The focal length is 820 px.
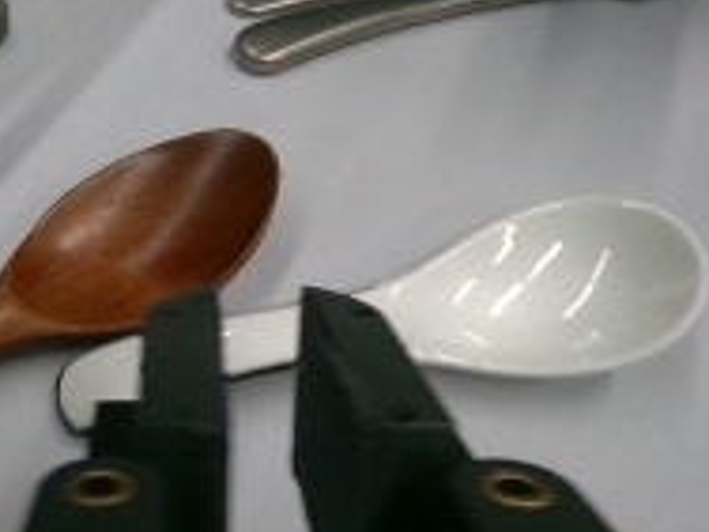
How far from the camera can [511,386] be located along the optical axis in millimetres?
182

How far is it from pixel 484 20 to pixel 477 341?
13.4 cm

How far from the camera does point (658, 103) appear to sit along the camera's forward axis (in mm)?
259

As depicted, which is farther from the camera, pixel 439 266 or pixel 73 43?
pixel 73 43

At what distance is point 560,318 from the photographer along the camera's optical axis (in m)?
0.181

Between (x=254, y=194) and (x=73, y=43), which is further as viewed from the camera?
(x=73, y=43)

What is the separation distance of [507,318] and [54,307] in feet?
0.304

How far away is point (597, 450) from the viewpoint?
177 millimetres

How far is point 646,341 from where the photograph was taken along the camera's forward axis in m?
0.176

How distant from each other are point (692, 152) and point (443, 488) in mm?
197

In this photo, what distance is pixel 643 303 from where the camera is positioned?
182mm

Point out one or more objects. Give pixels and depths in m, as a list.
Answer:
- wooden spoon [141,239]: 0.168 m
- white spoon [537,284]: 0.185 m

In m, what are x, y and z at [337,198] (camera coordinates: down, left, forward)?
(-0.017, 0.005, 0.208)

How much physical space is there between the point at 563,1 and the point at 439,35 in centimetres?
5.0

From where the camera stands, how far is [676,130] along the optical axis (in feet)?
0.825

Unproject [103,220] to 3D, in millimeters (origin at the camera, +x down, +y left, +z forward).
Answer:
(-10, 53, 168)

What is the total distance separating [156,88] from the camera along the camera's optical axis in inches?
8.70

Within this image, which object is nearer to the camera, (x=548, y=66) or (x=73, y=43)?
(x=73, y=43)
